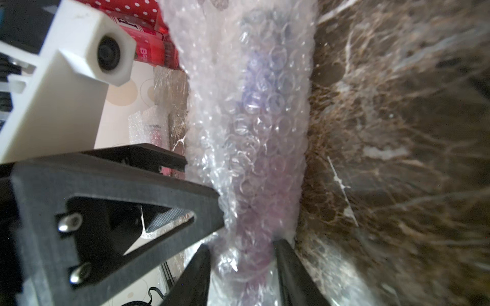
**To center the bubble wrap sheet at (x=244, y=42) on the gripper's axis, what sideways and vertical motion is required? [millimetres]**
left by 1 millimetre, up by 95 millimetres

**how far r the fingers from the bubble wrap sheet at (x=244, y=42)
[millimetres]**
99 millimetres

